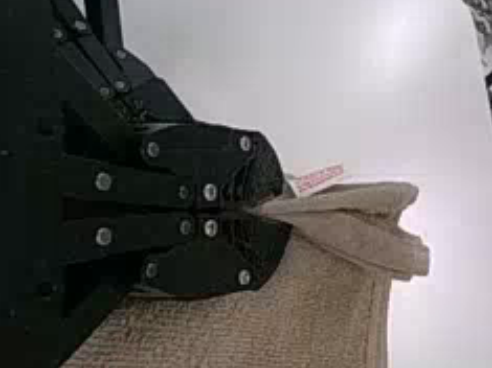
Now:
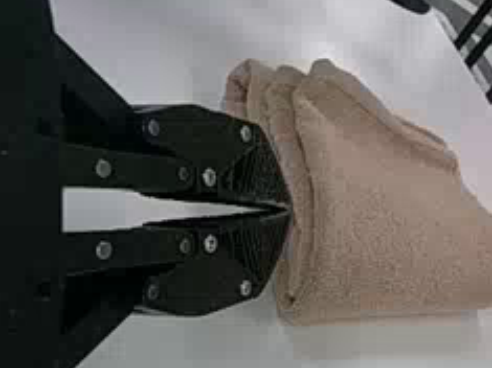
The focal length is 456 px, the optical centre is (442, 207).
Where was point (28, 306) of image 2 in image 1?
on the gripper
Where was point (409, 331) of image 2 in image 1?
out of view
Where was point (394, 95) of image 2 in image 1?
[344, 129]
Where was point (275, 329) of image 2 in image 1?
out of view
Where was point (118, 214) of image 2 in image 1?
out of view
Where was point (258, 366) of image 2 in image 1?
out of view
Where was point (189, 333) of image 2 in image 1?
out of view
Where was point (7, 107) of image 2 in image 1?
on the gripper
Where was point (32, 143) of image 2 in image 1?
on the gripper
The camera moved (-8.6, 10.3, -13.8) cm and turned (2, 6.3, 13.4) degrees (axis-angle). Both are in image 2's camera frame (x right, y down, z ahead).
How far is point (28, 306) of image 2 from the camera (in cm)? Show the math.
Match in image 1: it moves with the camera, so can't triangulate
Depth by eye ≈ 10.2 cm
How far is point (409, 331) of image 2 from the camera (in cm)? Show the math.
Match in image 1: out of view, so can't triangulate
Depth by eye ≈ 30.7 cm
